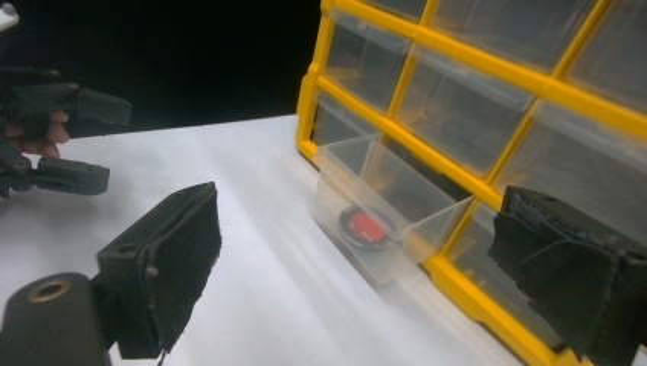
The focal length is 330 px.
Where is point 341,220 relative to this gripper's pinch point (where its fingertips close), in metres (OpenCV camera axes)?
(0.009, 0.030, 0.208)

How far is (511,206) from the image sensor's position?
87 mm

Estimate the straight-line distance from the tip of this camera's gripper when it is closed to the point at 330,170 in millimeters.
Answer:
192

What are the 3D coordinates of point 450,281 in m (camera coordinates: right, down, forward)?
(0.126, 0.098, 0.325)

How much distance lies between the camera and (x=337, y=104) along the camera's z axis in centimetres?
40.5

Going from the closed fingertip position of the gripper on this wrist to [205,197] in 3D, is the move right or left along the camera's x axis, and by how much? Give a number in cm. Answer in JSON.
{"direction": "left", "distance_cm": 3.9}

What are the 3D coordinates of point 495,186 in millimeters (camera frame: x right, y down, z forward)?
(146, 4, 281)

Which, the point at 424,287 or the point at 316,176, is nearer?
the point at 424,287

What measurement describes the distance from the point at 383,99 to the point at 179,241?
31.8 cm

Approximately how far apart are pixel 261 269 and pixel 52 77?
9.89 inches

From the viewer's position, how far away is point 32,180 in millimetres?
218

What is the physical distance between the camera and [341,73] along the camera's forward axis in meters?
0.40

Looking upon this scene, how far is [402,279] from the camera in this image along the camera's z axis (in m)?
0.34

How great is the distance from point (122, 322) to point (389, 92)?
1.078 feet

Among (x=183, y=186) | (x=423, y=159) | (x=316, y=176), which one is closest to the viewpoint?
(x=423, y=159)

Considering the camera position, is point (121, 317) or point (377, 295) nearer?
point (121, 317)

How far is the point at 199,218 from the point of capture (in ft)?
0.26

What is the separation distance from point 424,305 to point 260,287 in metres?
0.16

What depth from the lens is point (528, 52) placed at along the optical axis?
0.24m

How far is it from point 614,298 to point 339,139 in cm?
37.5

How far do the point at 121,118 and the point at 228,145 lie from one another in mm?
170

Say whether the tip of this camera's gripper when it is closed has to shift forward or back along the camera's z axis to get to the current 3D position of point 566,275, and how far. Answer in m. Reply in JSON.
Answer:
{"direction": "back", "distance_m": 0.042}

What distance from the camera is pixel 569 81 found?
0.23 metres

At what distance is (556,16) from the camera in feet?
0.74

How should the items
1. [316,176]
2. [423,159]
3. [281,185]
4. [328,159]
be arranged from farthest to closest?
[316,176] > [281,185] > [423,159] > [328,159]

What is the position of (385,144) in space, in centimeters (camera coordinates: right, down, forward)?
(6.9, -4.2, 36.5)

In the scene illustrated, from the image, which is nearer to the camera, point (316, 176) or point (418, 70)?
point (418, 70)
